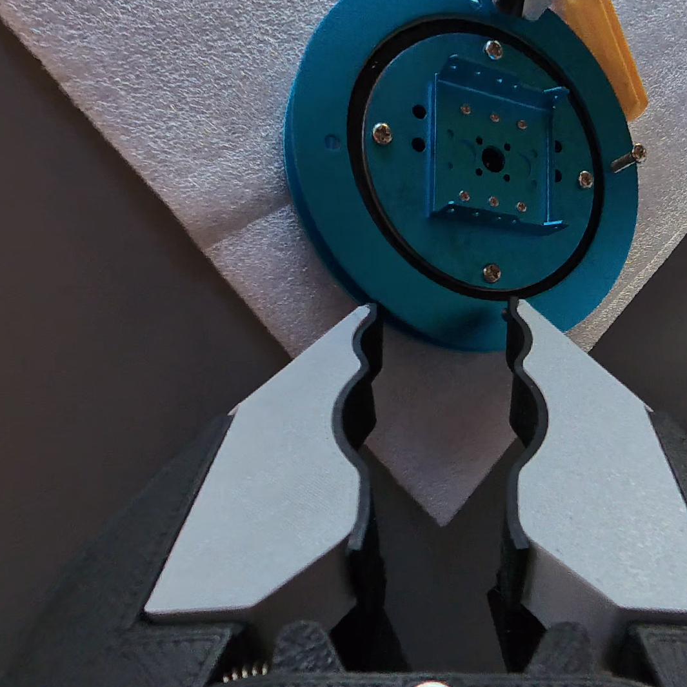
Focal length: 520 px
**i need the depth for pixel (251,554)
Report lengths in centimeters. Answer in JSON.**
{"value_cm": 7.3}

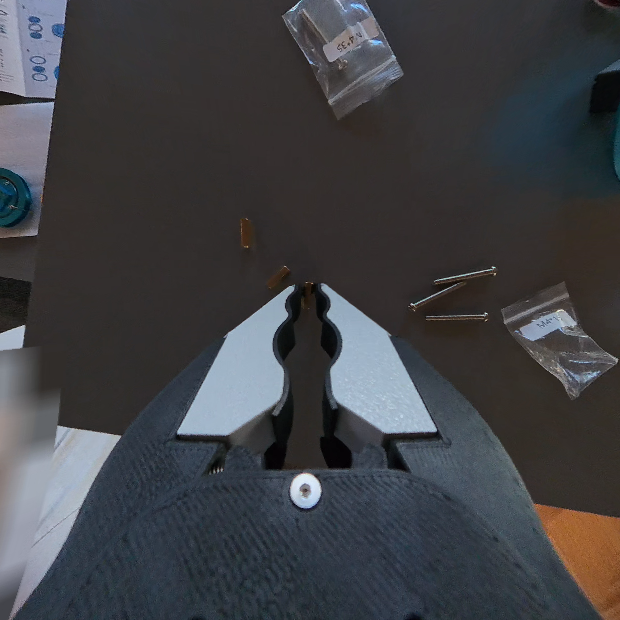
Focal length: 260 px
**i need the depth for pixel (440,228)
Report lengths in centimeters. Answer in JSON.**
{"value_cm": 15.5}

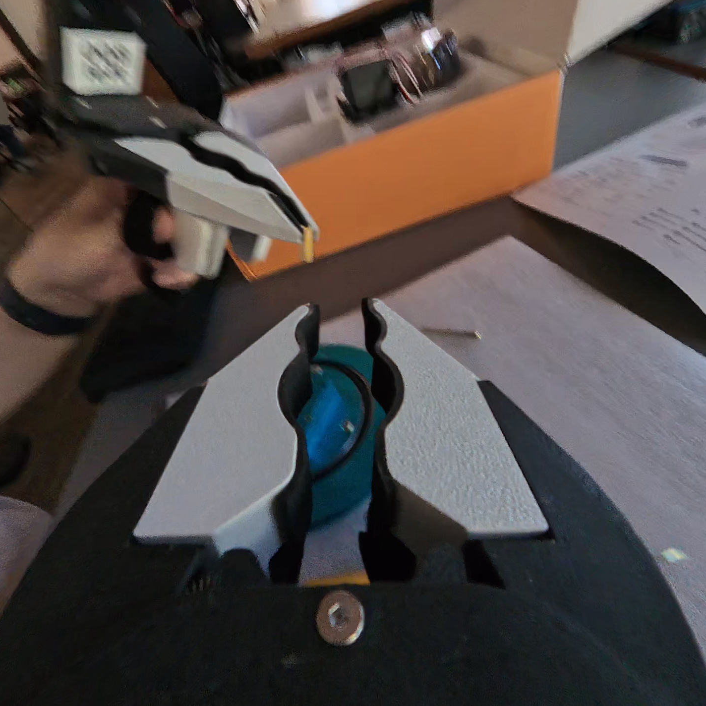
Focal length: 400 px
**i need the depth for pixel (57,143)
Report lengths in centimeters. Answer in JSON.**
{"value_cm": 483.1}

